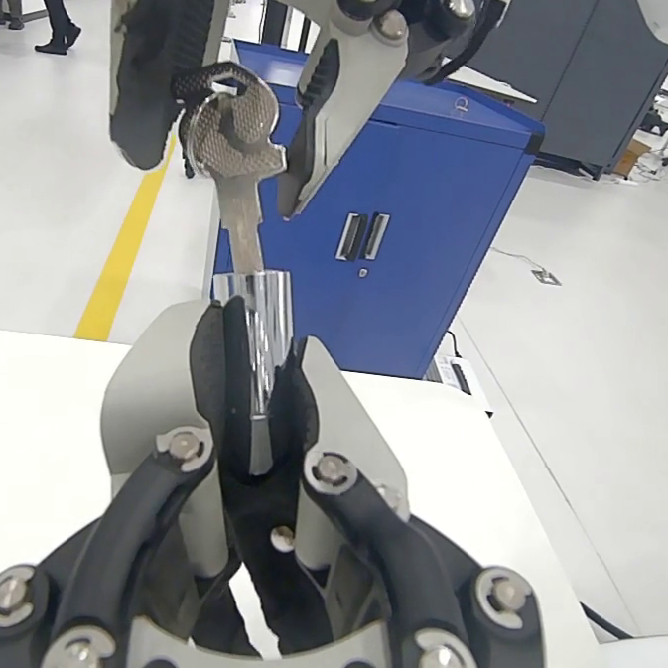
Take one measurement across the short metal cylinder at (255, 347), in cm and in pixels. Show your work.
Real size ~ 4.7 cm
Opposite edges: (251, 273), (264, 473)
Size in pixels = sqrt((264 - 251)**2 + (473 - 273)**2) = 200 px
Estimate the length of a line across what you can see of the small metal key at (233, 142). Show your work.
Real size ~ 4.7 cm
Opposite edges: (223, 62), (250, 272)
Size in pixels = sqrt((250 - 223)**2 + (272 - 62)**2) = 212 px
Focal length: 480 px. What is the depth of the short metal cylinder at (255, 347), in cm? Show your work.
Depth = focal length * real size / size in pixels = 480 * 4.7 / 200 = 11.3 cm
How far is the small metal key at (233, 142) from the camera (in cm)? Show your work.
Depth = focal length * real size / size in pixels = 480 * 4.7 / 212 = 10.6 cm
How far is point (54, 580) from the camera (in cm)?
7.3
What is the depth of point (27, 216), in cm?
192.8
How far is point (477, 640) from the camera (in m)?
0.068
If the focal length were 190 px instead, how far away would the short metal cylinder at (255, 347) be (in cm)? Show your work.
Depth = focal length * real size / size in pixels = 190 * 4.7 / 200 = 4.5 cm
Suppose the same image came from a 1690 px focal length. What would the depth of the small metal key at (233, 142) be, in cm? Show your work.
Depth = focal length * real size / size in pixels = 1690 * 4.7 / 212 = 37.5 cm
